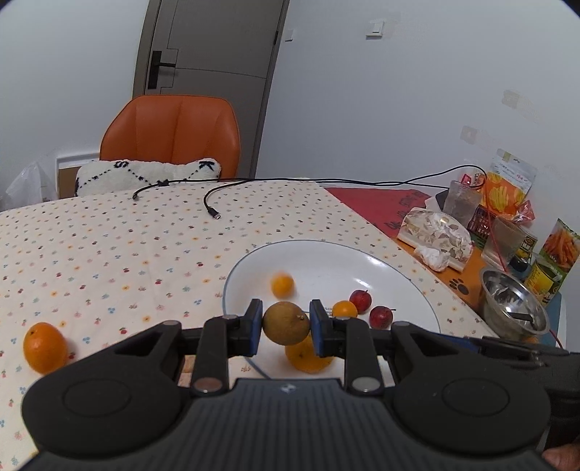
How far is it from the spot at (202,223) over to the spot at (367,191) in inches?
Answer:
18.4
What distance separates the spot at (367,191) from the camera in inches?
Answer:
27.0
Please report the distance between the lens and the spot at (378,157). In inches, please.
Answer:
40.1
